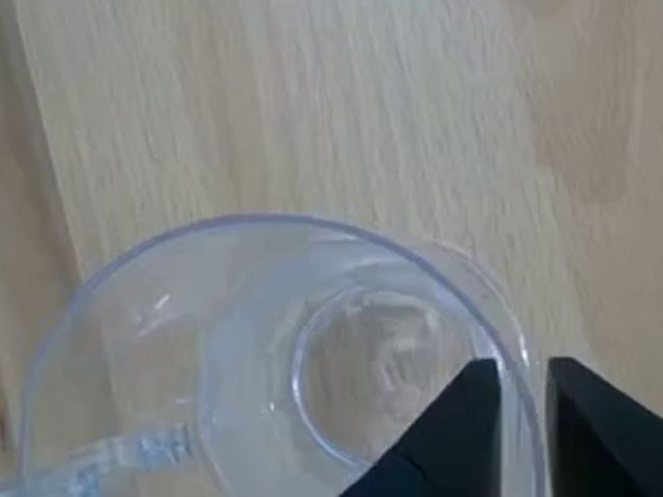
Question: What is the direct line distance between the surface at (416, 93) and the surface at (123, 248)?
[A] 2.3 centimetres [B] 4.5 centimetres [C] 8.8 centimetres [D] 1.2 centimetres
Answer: C

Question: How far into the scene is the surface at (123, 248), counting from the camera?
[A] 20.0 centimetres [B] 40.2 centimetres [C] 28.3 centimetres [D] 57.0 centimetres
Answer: A

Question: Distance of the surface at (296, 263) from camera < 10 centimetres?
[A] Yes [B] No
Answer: B

